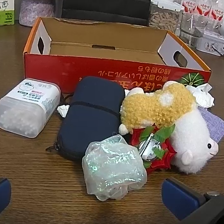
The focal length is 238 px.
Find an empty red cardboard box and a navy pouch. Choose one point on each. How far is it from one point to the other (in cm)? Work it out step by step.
Empty red cardboard box: pixel (114, 68), depth ≈ 36.7 cm
Navy pouch: pixel (89, 119), depth ≈ 29.6 cm
Difference across the image ≈ 9.1 cm
Depth difference = 36.7 − 29.6 = 7.1 cm
Straight-line distance = √(difference across the image² + depth difference²) = √(9.1² + 7.1²) = 11.5 cm
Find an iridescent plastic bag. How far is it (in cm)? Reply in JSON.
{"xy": [112, 169], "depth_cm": 22.2}
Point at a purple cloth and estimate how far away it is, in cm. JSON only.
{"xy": [214, 123], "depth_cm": 32.6}
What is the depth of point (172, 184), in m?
0.127
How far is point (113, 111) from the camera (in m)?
0.312
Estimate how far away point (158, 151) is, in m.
0.267
